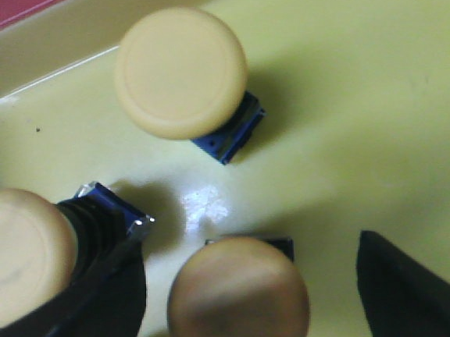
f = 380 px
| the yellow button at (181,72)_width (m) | 0.039 |
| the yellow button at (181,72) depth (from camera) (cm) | 11.1 |
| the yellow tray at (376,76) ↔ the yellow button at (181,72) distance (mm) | 110 |
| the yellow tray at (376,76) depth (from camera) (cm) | 18.5 |
